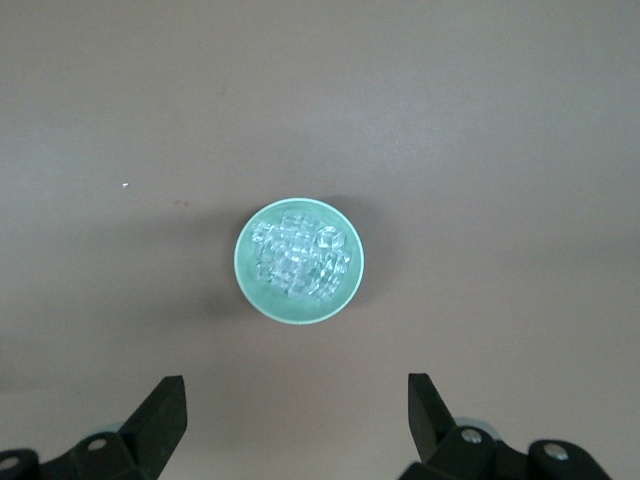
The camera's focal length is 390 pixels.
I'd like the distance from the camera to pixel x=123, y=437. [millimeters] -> Around 112 millimeters.
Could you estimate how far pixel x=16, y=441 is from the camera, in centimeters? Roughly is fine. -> Around 50 centimeters.
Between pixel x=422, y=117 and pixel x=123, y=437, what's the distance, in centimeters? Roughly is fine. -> Around 40 centimeters.
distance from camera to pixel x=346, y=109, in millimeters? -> Around 424 millimeters.
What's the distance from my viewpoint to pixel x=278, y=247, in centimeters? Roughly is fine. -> Around 43 centimeters.
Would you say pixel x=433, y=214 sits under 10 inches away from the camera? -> No.
